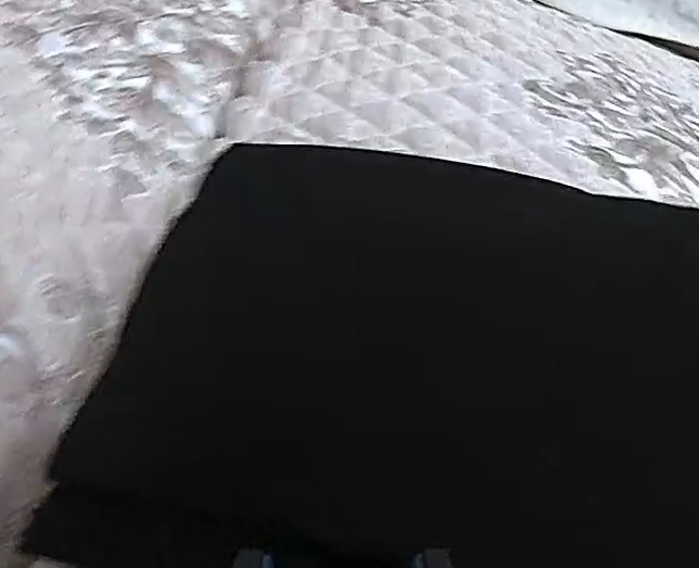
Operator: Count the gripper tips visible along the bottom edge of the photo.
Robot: Two gripper tips.
Operator: Distance of the point at 403,464 from the lens in cm? Number only.
Robot: 14.9
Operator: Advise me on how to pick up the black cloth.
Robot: Pinch it gently at a corner or edge and lift slowly so that it doesn't bunch up or drag the fabric underneath.
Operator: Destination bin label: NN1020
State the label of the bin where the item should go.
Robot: The item should go in the bin labelled NN1020.
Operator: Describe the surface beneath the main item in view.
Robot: It is a pale quilted fabric, like a bedspread, with a stitched diamond pattern and leafy or floral patches.
Operator: Ranking the spot at 567,388 and the point at 435,140 by distance from the camera, which comes out farther?
Robot: point at 435,140
